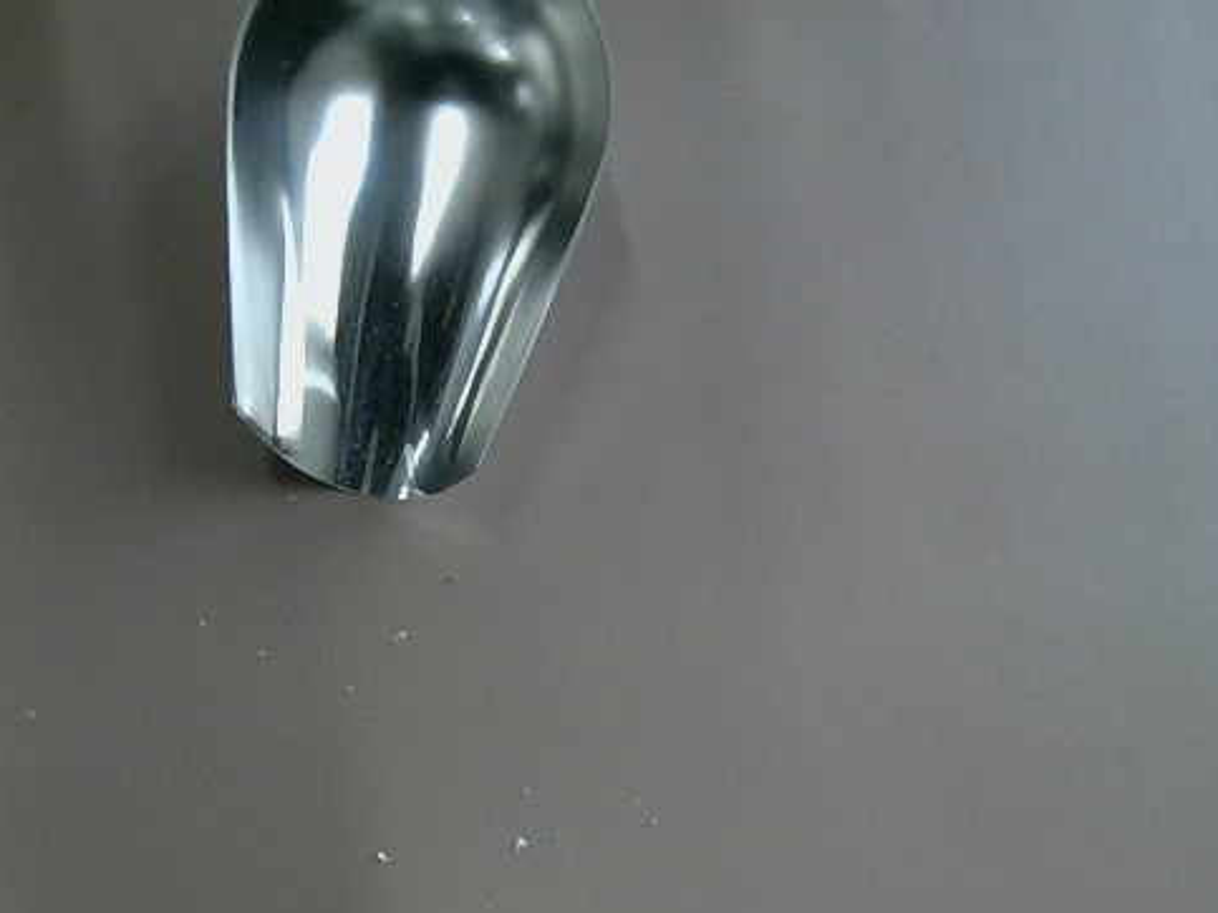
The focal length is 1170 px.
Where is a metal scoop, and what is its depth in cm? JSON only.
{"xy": [417, 139], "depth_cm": 30.9}
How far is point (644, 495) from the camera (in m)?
0.333
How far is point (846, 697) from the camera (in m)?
0.333
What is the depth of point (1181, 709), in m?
0.334
